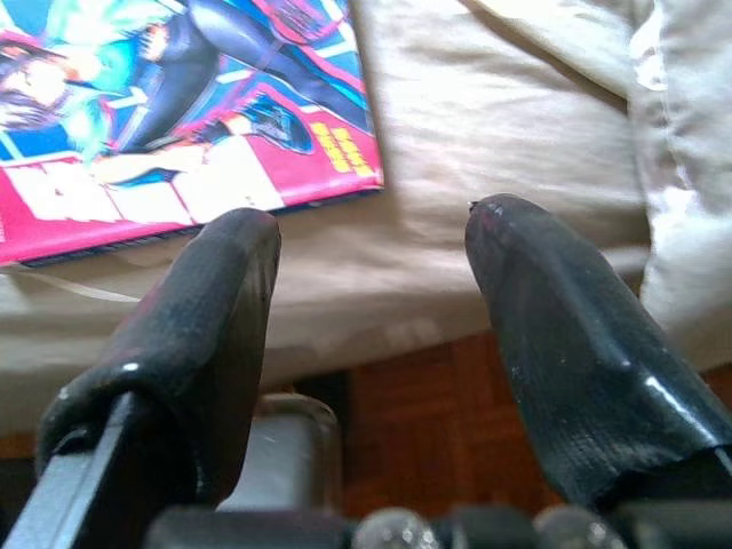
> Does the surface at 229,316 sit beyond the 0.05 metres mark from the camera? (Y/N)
Y
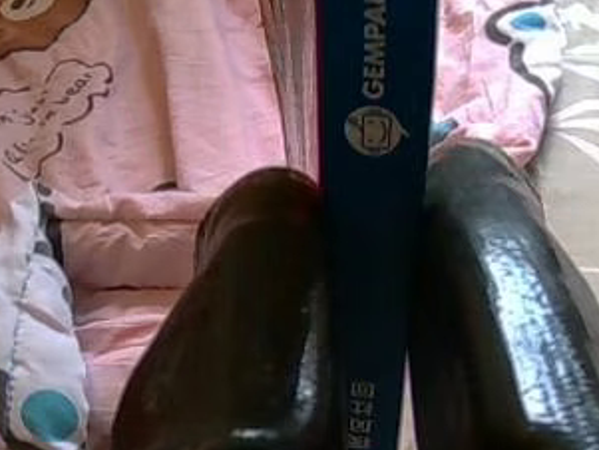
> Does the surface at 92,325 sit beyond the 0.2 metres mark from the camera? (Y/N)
Y
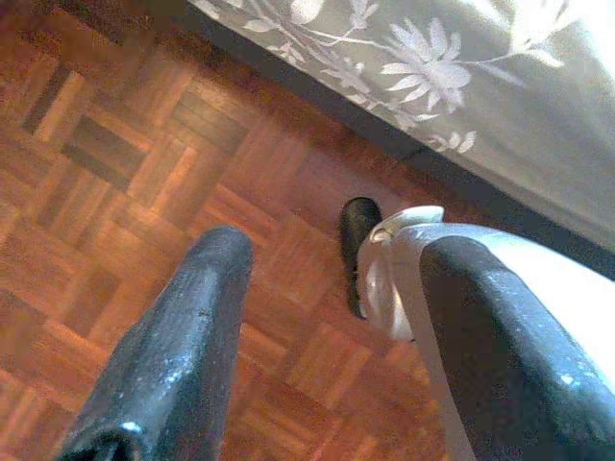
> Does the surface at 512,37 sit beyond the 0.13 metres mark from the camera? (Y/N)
Y
